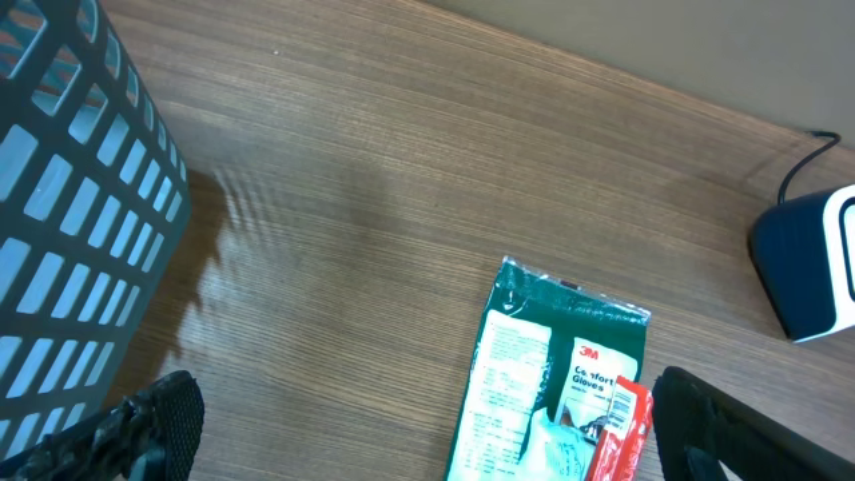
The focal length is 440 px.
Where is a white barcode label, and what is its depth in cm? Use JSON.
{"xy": [621, 409], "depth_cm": 33.5}
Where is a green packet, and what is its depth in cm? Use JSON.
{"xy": [563, 336], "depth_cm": 34.4}
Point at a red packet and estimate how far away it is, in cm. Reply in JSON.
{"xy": [621, 438], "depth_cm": 32.8}
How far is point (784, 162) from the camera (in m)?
0.442
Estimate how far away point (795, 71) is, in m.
0.395
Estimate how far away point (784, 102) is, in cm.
43.0
